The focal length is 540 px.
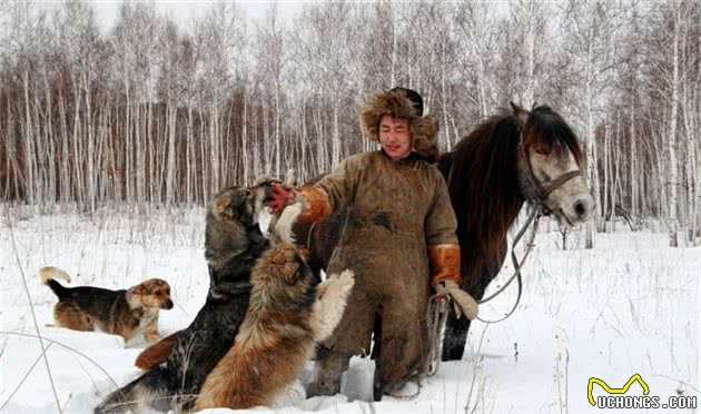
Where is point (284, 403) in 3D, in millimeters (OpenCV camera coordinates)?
(-380, 1126, 3100)

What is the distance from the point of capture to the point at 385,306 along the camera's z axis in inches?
125

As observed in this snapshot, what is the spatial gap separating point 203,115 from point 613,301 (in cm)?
2443

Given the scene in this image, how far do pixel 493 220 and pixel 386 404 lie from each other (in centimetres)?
152

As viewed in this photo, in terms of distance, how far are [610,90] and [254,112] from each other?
1725cm

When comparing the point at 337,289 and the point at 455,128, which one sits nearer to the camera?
the point at 337,289

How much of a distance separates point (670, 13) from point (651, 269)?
1330 cm

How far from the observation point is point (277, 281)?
10.5 feet

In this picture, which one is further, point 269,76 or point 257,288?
point 269,76

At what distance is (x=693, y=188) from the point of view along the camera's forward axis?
63.7ft

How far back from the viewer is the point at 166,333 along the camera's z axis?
5816mm

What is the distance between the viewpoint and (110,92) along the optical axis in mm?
25203

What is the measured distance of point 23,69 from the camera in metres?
22.0

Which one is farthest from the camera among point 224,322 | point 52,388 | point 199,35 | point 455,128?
point 199,35

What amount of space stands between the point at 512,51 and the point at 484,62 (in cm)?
105

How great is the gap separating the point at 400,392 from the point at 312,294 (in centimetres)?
77

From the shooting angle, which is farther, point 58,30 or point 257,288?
point 58,30

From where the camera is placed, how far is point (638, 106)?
24656 millimetres

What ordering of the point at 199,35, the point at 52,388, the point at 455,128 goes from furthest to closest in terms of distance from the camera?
the point at 199,35 → the point at 455,128 → the point at 52,388

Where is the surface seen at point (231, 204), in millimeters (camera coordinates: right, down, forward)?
(-812, -19, 3703)

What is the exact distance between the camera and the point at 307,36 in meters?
25.0

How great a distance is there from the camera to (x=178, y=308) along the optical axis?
6.57 metres

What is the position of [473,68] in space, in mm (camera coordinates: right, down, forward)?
(4621, -5207, 20312)
